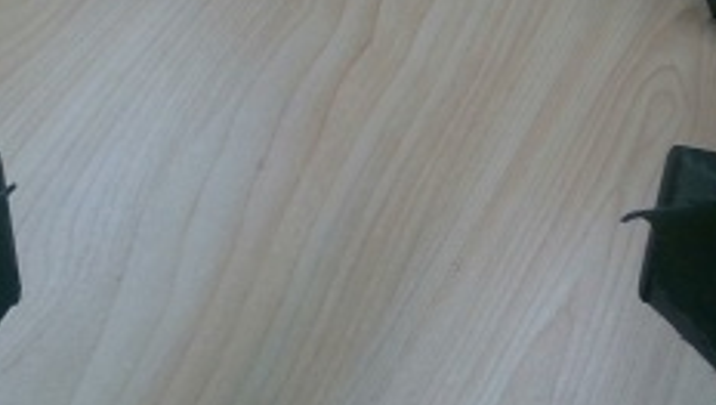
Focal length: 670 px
The depth of pixel column 516, row 183 is 0.247 m.
Along the camera's viewing axis, pixel column 436, row 159 is 0.246 m out.
The camera is separated from pixel column 646, row 307 by 0.234 m.
Measured from the camera, pixel column 603, row 69 is 0.278 m away.
As the crow flies, pixel column 516, row 183 to pixel column 183, row 143 is 0.120 m.
The distance from the camera to pixel column 479, row 109 comes out to 0.259 m.
From the viewpoint of this photo, pixel column 118, row 168 is 0.223 m away.
